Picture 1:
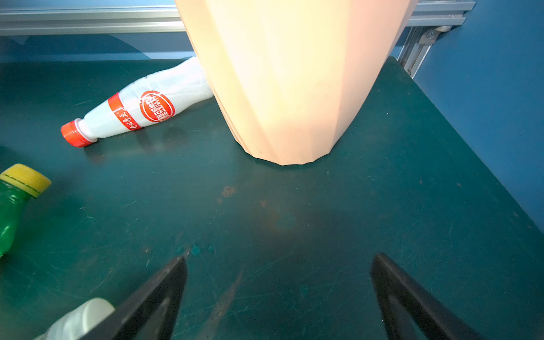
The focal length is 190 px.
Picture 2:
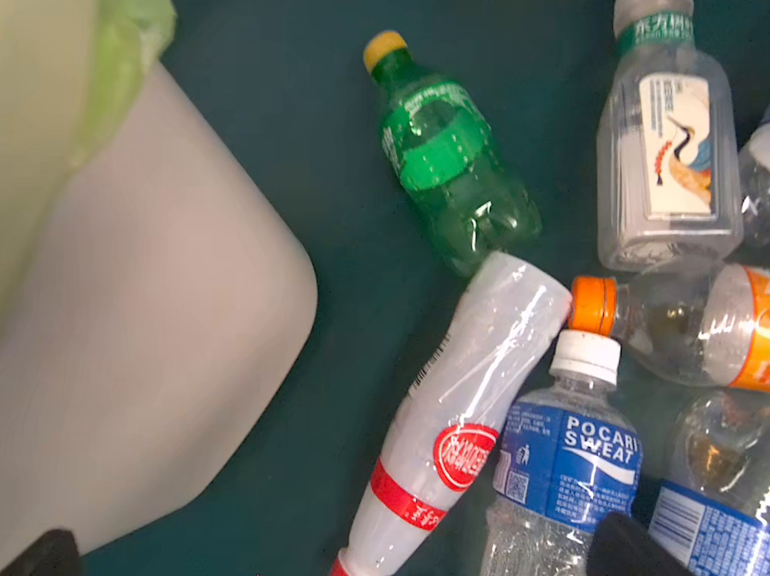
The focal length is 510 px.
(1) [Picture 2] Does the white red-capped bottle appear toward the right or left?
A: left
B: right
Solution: B
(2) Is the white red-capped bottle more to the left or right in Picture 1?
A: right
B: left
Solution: B
